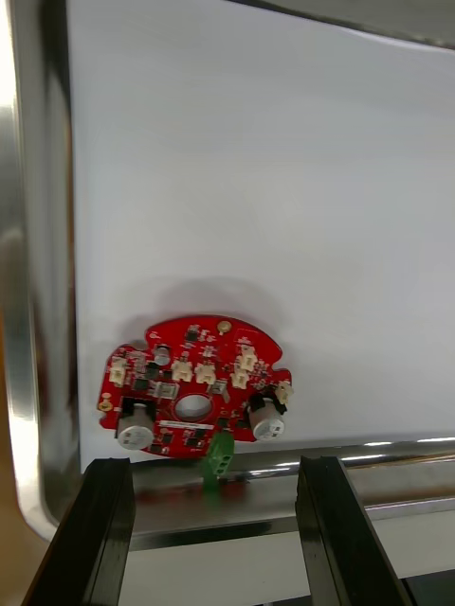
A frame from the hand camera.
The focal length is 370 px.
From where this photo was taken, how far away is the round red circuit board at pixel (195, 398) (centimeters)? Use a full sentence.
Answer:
The camera depth at the round red circuit board at pixel (195, 398) is 18.3 cm.
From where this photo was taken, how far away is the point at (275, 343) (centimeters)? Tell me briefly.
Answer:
The camera depth at the point at (275, 343) is 17.4 cm.
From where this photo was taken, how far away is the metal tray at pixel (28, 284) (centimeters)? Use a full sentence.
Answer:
The camera depth at the metal tray at pixel (28, 284) is 13.1 cm.
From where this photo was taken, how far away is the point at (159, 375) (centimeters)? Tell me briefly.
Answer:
The camera depth at the point at (159, 375) is 17.0 cm.
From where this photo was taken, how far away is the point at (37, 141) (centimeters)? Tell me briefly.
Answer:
The camera depth at the point at (37, 141) is 12.4 cm.
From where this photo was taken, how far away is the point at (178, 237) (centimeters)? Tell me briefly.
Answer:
The camera depth at the point at (178, 237) is 16.2 cm.
